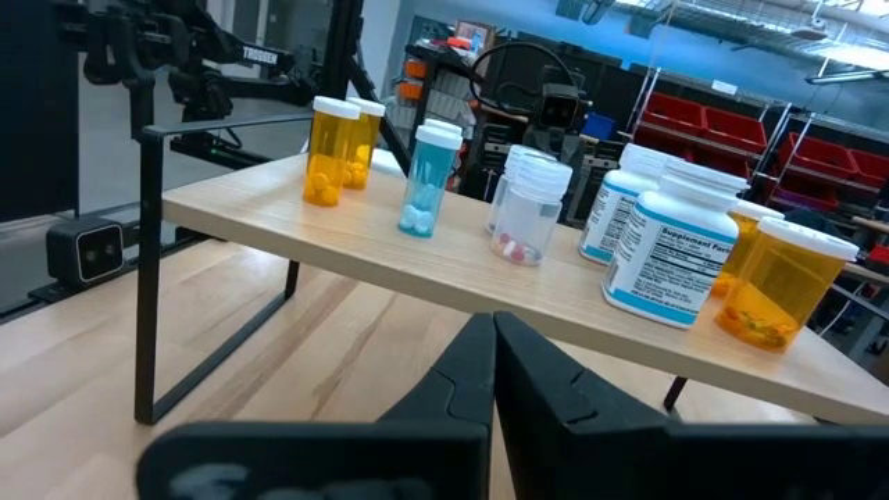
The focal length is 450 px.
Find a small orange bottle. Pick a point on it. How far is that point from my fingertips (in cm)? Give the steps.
Where the fingertips would meet: pixel (491, 328), depth: about 10.9 cm
Small orange bottle: pixel (335, 120), depth: about 25.5 cm
Ahead = object depth - fingertip depth = 25.5 - 10.9 = 14.6 cm
Right of the fingertips: about -7.4 cm
Down from the fingertips: about -9.3 cm
Straight-line distance = sqrt(ahead^2 + right^2 + down^2) = sqrt(14.6^2 + (-7.4)^2 + (-9.3)^2) = 18.8 cm
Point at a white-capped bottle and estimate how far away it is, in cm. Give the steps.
Location: (681, 231)
Edge pixels: (646, 315), (707, 168)
Span in the image = sqrt((707 - 646)^2 + (315 - 168)^2) = 159 px
Actual span: about 8.2 cm
Depth = focal length * actual span / span in the image = 450 * 8.2 / 159 = 23.2 cm
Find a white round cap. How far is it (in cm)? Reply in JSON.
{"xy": [807, 238], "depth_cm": 22.5}
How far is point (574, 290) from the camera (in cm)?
25.3
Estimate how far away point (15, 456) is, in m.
0.227
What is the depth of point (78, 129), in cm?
206.6
